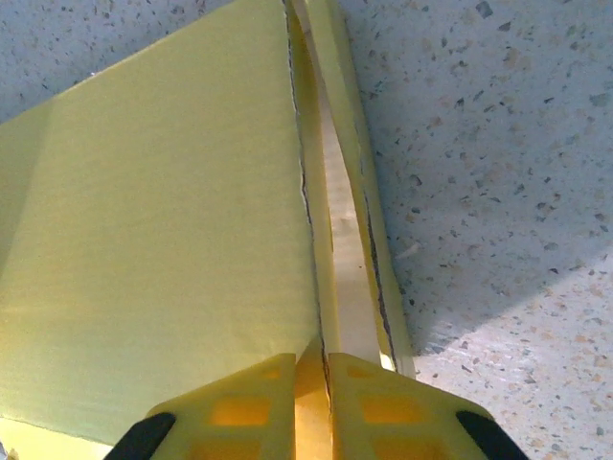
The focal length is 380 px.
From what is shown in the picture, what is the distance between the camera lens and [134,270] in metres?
0.14

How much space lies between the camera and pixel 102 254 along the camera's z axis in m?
0.15

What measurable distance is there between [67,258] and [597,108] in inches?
7.89

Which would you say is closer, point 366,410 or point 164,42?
point 366,410

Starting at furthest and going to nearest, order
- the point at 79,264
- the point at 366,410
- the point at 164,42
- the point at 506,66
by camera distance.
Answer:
the point at 79,264 > the point at 164,42 > the point at 506,66 > the point at 366,410

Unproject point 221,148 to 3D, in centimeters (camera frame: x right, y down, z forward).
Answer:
(-2.8, -2.8, 12.3)

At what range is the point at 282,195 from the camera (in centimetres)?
11.7

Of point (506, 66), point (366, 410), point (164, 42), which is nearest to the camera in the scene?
point (366, 410)

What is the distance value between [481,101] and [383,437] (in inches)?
3.89

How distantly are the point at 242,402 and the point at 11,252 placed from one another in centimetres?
17.6

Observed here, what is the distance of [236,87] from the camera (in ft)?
0.39

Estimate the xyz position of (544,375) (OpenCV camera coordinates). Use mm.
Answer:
(82, 49, 128)

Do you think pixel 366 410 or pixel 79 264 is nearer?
pixel 366 410

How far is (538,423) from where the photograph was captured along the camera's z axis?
0.440 ft

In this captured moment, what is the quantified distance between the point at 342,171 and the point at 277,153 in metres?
0.03

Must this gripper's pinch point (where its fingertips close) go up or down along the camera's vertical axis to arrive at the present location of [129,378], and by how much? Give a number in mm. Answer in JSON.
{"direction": "down", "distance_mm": 22}

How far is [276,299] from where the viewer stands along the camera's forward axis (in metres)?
0.12

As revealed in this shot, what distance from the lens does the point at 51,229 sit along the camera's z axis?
168mm

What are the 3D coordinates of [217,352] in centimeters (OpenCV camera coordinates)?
(-3.0, 3.9, 12.5)

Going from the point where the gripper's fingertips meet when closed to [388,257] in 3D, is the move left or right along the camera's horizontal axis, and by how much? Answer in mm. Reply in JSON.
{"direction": "right", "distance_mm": 28}

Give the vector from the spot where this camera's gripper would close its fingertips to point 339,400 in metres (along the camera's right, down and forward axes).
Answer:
(0.004, -0.005, -0.026)

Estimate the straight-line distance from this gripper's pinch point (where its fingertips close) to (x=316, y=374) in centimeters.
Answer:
0.7

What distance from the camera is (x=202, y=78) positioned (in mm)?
125

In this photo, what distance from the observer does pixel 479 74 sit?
11.1 cm

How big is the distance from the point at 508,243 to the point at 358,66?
0.249 feet

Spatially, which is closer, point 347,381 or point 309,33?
point 347,381

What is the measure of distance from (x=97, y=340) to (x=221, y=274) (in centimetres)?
7.5
